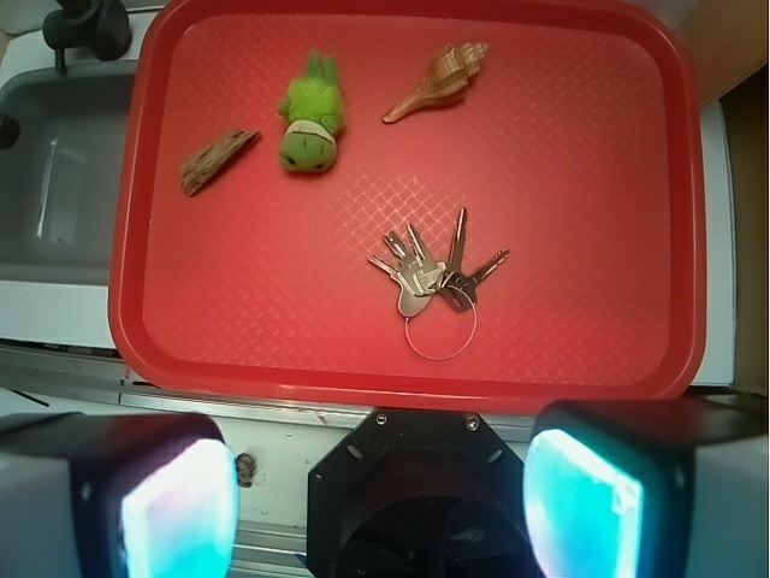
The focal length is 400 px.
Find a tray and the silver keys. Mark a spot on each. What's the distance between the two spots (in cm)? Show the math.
Tray: pixel (241, 277), depth ≈ 27.6 cm
Silver keys: pixel (431, 277), depth ≈ 26.8 cm
Gap across the image ≈ 13.1 cm
Depth gap = 27.6 − 26.8 = 0.8 cm
Distance = √(gap across the image² + depth gap²) = √(13.1² + 0.8²) = 13.1 cm
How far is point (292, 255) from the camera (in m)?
0.276
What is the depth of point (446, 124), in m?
0.279
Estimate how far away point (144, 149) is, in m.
0.275
